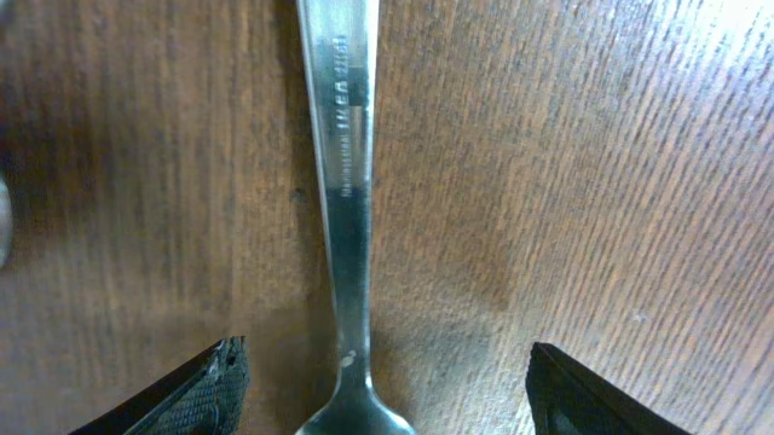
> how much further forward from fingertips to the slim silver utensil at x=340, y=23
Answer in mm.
14 millimeters
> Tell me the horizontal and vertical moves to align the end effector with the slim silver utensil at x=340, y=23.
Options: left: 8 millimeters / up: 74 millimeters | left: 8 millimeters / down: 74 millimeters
left: 8 millimeters / up: 74 millimeters
